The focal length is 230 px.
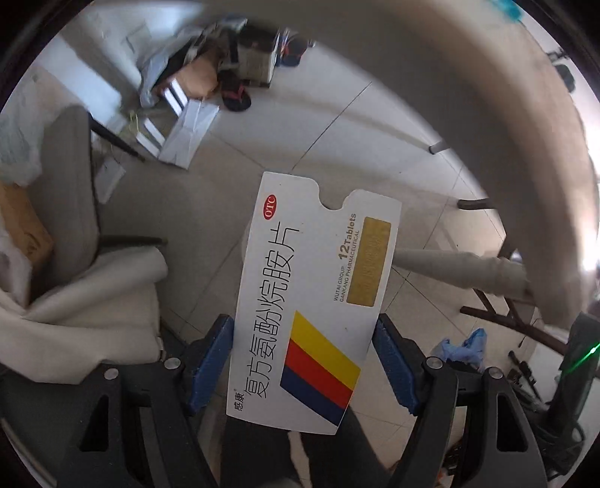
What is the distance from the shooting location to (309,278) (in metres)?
0.104

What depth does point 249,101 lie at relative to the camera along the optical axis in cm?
84.4

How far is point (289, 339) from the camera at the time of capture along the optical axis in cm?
10.5

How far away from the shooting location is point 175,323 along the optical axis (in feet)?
2.659

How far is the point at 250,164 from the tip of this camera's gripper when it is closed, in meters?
0.849

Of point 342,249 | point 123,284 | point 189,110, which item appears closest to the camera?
point 342,249

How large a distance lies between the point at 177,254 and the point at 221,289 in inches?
8.76

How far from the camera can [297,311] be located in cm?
10.4

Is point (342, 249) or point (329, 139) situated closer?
point (342, 249)

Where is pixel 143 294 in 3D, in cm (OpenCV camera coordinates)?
(-46.5, 11.9, 57.0)

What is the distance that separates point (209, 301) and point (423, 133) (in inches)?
50.13

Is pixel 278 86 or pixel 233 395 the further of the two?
pixel 278 86

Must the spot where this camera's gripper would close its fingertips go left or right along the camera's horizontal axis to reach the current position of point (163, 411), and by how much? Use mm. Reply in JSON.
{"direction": "left", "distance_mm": 38}

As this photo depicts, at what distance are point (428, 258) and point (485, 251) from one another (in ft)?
2.864

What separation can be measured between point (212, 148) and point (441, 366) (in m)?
0.985

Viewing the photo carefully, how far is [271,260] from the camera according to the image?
10.5 centimetres

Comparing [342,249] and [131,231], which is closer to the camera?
[342,249]

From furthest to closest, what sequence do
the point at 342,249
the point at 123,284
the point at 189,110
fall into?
the point at 189,110 → the point at 123,284 → the point at 342,249

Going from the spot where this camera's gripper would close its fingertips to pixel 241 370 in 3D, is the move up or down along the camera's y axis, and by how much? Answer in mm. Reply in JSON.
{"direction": "down", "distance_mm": 25}

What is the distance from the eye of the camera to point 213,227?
0.841 meters

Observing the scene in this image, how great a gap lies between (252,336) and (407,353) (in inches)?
2.77

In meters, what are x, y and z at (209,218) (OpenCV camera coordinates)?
(-0.350, -0.137, 0.836)

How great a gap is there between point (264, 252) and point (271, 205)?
0.073 ft

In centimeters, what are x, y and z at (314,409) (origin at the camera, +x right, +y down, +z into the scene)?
(0.7, 8.4, 10.6)

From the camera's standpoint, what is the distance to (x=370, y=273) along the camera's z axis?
0.337 ft

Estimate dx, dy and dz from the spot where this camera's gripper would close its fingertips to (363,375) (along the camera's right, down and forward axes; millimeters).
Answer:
(278, 497, 768)

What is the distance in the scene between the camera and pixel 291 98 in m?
0.876
